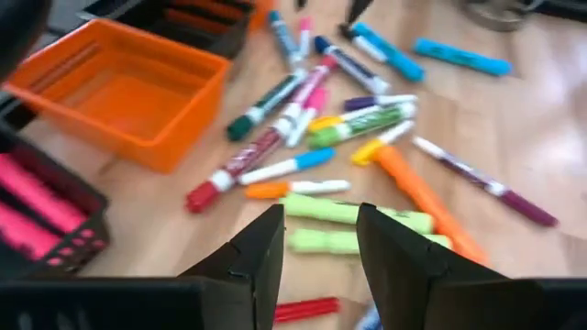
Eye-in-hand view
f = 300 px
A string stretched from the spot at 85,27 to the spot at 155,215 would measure 0.197 metres.
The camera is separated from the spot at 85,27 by 0.278 metres.
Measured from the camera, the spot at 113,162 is 0.260 metres away.
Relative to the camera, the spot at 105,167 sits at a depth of 0.256 metres.
